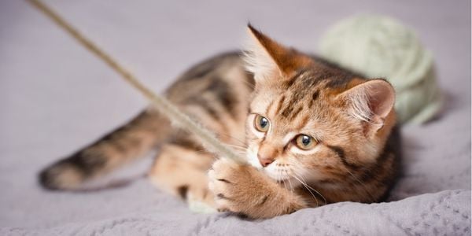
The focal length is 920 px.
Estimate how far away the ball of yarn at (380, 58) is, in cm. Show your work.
Edge pixels: (337, 21), (441, 109)
Actual span ≈ 9.9 cm
Span in pixels = √((441 - 337)² + (109 - 21)²) = 136 px
Distance = focal length · actual span / span in pixels = 920 · 9.9 / 136 = 67.0 cm
